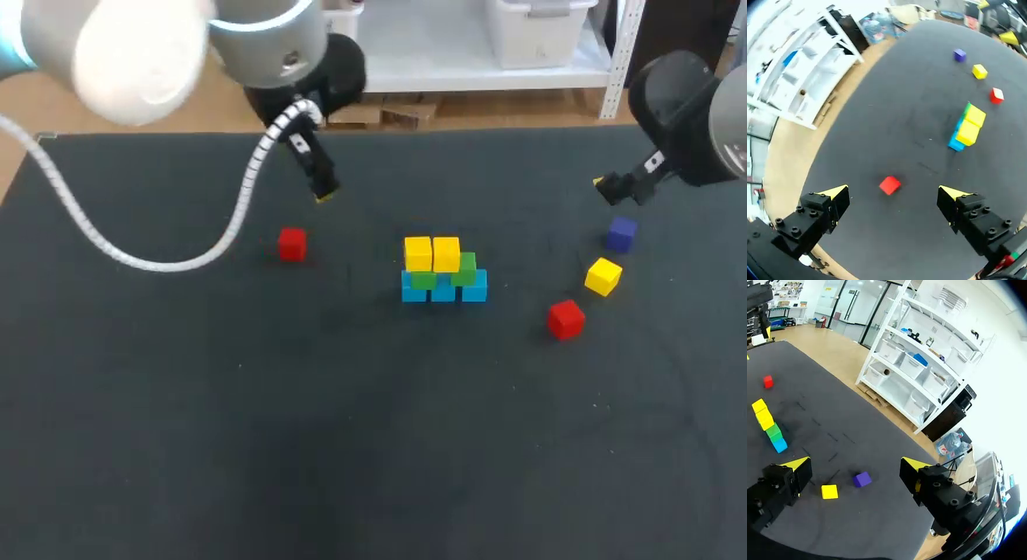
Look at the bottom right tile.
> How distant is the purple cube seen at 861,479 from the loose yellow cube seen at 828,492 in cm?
8.1
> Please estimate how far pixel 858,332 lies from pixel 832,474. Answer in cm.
358.3
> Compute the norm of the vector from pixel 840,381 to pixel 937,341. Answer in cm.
155.2
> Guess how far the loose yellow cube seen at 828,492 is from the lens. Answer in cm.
20.0
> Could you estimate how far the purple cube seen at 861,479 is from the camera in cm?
25.7
